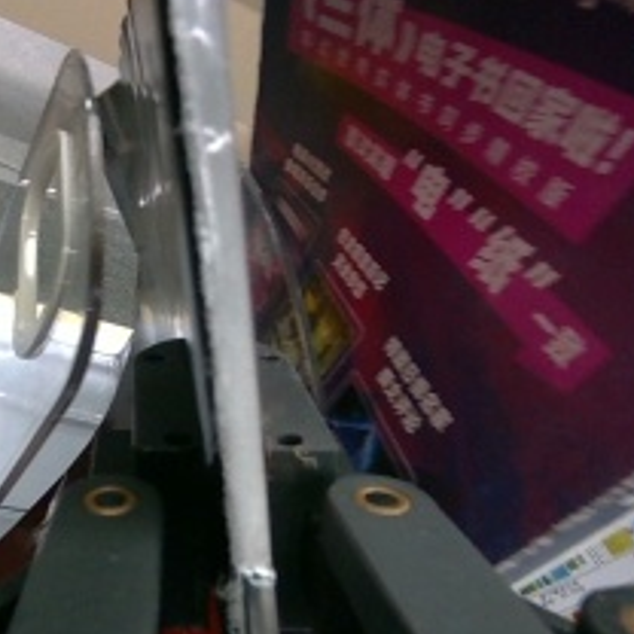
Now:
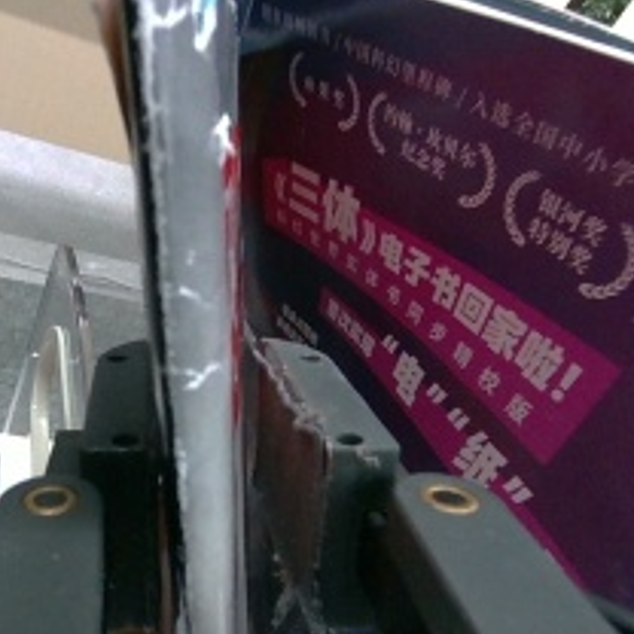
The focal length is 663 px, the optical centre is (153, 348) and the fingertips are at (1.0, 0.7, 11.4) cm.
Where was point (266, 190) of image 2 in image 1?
[294, 8]
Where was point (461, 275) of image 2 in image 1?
[510, 62]
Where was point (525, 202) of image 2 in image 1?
out of view
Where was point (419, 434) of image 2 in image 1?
[434, 246]
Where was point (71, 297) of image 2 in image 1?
[77, 106]
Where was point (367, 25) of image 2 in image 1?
out of view
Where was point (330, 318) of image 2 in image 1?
[348, 147]
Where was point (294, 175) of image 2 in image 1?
out of view
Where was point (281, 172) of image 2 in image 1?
out of view
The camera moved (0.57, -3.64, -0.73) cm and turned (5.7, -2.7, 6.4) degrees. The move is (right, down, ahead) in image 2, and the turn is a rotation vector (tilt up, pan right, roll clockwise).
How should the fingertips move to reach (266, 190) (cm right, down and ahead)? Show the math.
In image 1: (294, 8)
Lens distortion: small
Corrected for the turn = (294, 8) rotated by (-5.7, 2.7, -6.4) degrees = (286, 70)
Disparity in y = 70 − 190 = -120 px
Pixels from centre = 70 − 348 = -278 px
Depth = (focal length × move down − pixels from centre × move ahead) / disparity = (663 × (-3.64) − (-278) × (-0.73)) / (-120) = (-2413.32 − 202.94) / (-120) = -2616.26 / (-120) = 21.8 cm
Right of the camera = (x − centre x) × depth / focal length = (266 − 153) × 21.8 / 663 = 3.7 cm
Down from the camera = (y − centre y) × depth / focal length = (190 − 348) × 21.8 / 663 = -5.2 cm
Offset = (right, down, depth) − fingertips = (3.7, -5.2, 21.8) − (1.0, 0.7, 11.4) = (2.7, -5.9, 10.4) cm
If I closed now, would that point be between the fingertips? no
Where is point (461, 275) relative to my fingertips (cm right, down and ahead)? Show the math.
In image 1: (510, 62)
Lens distortion: small
Corrected for the turn = (510, 62) rotated by (-5.7, 2.7, -6.4) degrees = (506, 93)
Disparity in y = 93 − 275 = -182 px
Pixels from centre = 93 − 348 = -255 px
Depth = (focal length × move down − pixels from centre × move ahead) / disparity = (663 × (-3.64) − (-255) × (-0.73)) / (-182) = (-2413.32 − 186.15) / (-182) = -2599.47 / (-182) = 14.3 cm
Right of the camera = (x − centre x) × depth / focal length = (461 − 153) × 14.3 / 663 = 6.6 cm
Down from the camera = (y − centre y) × depth / focal length = (275 − 348) × 14.3 / 663 = -1.6 cm
Offset = (right, down, depth) − fingertips = (6.6, -1.6, 14.3) − (1.0, 0.7, 11.4) = (5.6, -2.3, 2.9) cm
If I closed now, would that point be between the fingertips? no
